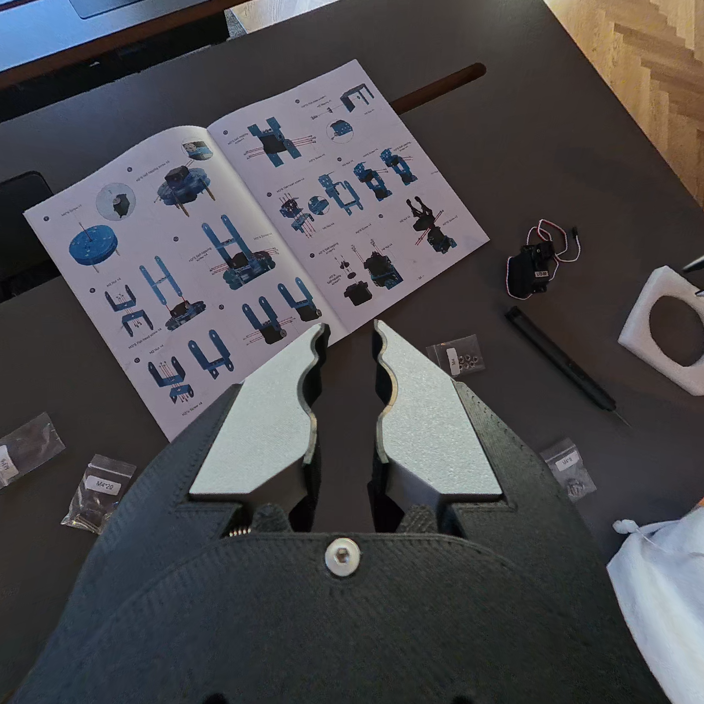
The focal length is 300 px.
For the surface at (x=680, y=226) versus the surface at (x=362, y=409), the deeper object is the surface at (x=680, y=226).
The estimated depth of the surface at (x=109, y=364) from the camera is 0.29 m.
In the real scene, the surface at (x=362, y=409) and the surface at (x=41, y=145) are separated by 0.44 m, point to point.
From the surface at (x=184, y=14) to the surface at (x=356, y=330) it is 1.12 m.
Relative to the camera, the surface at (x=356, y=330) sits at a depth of 0.32 m.
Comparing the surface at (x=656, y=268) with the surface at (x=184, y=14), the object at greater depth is the surface at (x=184, y=14).
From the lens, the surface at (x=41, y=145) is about 0.31 m away.
